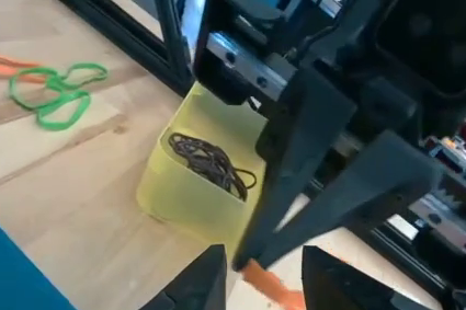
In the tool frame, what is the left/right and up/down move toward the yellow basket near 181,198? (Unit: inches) 2.0 in to the left, 1.8 in down
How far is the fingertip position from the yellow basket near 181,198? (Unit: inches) approx 7.5 in
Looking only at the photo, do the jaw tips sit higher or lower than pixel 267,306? higher
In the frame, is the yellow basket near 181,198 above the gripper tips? yes
